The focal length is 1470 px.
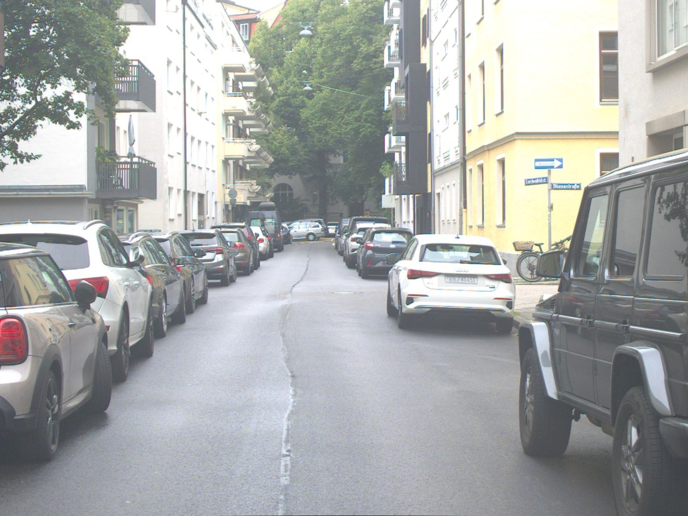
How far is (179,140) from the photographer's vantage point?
64.4 m

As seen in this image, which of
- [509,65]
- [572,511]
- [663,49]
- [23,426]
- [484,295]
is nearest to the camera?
[572,511]

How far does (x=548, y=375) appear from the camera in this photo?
10.1 m

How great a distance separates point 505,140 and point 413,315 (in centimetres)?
2423

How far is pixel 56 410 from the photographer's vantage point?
30.8 ft

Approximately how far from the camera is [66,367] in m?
9.92

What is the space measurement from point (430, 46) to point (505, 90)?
93.4 ft

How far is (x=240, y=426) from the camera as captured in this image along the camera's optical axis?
11.5m

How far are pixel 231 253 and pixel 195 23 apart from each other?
116 feet

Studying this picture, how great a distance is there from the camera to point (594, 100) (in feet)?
132

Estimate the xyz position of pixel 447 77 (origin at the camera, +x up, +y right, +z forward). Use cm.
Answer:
(797, 459, 6550)

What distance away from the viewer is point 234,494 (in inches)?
343

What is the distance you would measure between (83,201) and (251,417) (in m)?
30.4

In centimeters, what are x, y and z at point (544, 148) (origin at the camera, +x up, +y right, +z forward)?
(297, 548, 4026)

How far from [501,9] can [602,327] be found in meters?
38.6

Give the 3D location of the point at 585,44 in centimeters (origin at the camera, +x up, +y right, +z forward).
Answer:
(578, 657, 4018)

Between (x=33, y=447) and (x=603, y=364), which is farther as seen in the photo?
(x=33, y=447)

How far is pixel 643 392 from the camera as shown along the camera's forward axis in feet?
25.7

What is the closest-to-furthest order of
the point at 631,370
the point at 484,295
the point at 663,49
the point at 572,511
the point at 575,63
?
the point at 631,370, the point at 572,511, the point at 484,295, the point at 663,49, the point at 575,63

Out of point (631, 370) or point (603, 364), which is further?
point (603, 364)

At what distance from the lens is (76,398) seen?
9.99 m

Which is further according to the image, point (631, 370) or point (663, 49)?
point (663, 49)

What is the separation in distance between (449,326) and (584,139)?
1819 centimetres
